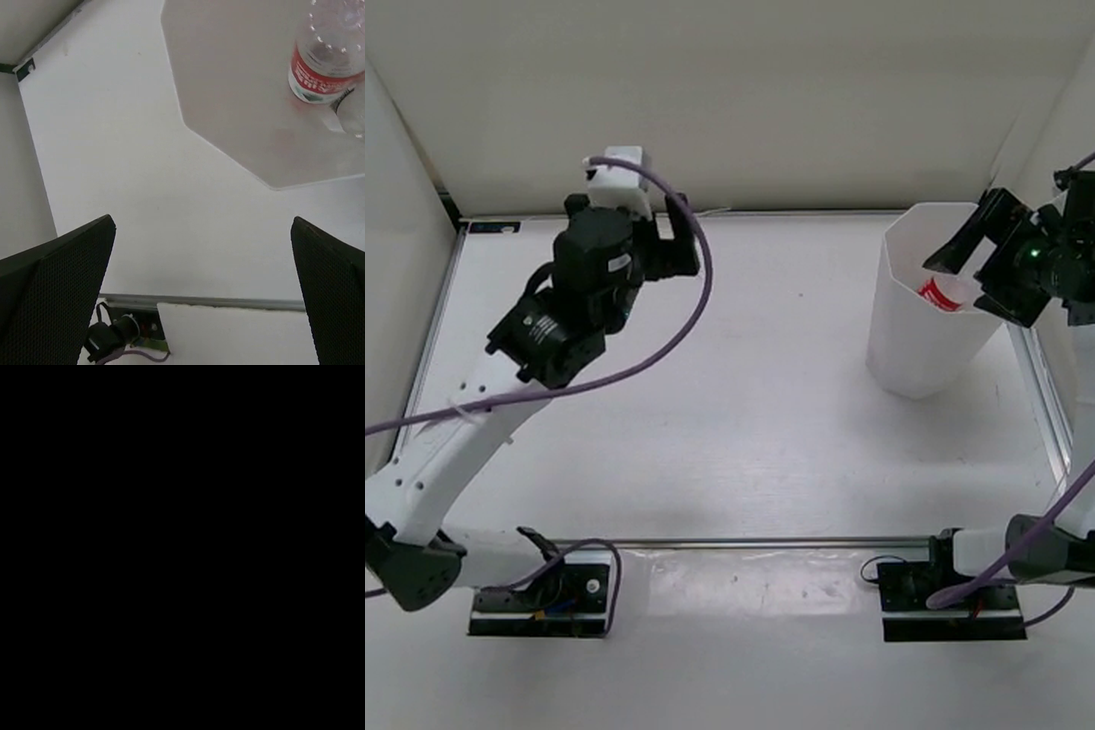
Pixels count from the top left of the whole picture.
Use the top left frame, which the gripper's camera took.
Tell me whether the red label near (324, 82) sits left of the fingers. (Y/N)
N
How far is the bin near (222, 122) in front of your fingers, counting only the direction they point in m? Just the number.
0.119
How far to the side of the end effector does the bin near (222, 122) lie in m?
right by 0.012
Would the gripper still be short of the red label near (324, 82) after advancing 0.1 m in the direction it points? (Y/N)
Y
